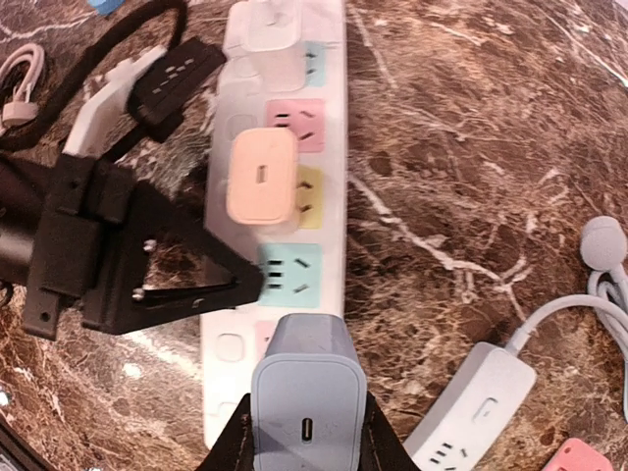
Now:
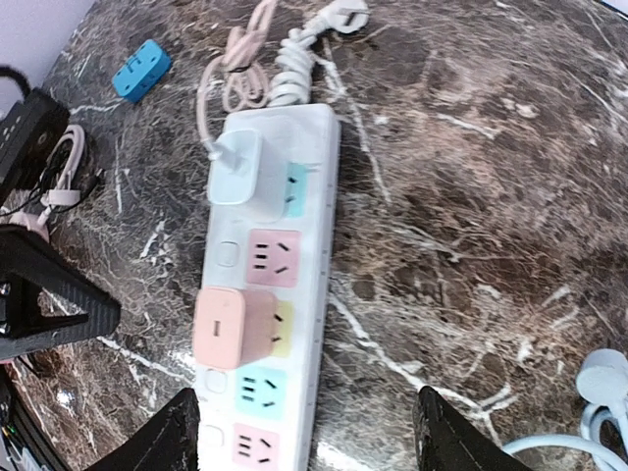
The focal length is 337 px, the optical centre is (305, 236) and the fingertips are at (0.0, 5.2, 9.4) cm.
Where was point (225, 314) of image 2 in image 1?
[273, 156]
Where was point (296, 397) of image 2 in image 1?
[334, 273]
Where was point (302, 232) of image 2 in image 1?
[326, 99]
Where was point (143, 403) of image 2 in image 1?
[122, 339]
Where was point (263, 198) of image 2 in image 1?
[293, 59]
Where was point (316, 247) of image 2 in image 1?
[341, 113]
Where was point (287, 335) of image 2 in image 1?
[318, 202]
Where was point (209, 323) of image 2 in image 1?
[251, 170]
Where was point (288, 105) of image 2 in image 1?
out of view
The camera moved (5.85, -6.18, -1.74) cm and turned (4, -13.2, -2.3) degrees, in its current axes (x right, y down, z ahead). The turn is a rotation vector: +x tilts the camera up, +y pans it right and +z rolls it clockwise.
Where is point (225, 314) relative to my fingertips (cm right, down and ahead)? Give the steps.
Match in image 1: (273, 156)
Lens distortion: small
Corrected for the turn = (273, 156) rotated by (-4, 13.2, 2.3) degrees = (354, 181)
Parallax in y = 181 - 314 = -133 px
Pixels from centre = 181 - 236 = -55 px
Depth = (focal length * move down - pixels from centre * move ahead) / parallax = (337 * (-6.18) - (-55) * (-1.74)) / (-133) = (-2082.66 - 95.7) / (-133) = -2178.36 / (-133) = 16.4 cm
Right of the camera ≈ -4.0 cm
Down from the camera ≈ 4.0 cm
Offset = (right, down, depth) - fingertips = (-4.0, 4.0, 16.4) - (0.0, 5.2, 9.4) = (-4.0, -1.2, 7.0) cm
If I closed now, would that point be between the fingertips? no
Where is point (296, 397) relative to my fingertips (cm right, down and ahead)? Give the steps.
Match in image 1: (334, 273)
Lens distortion: significant, but it mostly cancels in the depth
Corrected for the turn = (334, 273) rotated by (-4, 13.2, 2.3) degrees = (414, 302)
Parallax in x = 414 - 296 = 118 px
Pixels from centre = 414 - 305 = 109 px
Depth = (focal length * move right - pixels from centre * move ahead) / parallax = (337 * 5.85 - 109 * (-1.74)) / 118 = (1971.45 - (-189.66)) / 118 = 2161.11 / 118 = 18.3 cm
Right of the camera ≈ -0.5 cm
Down from the camera ≈ 9.5 cm
Offset = (right, down, depth) - fingertips = (-0.5, 9.5, 18.3) - (0.0, 5.2, 9.4) = (-0.5, 4.3, 8.9) cm
If I closed now, would that point be between the fingertips? no
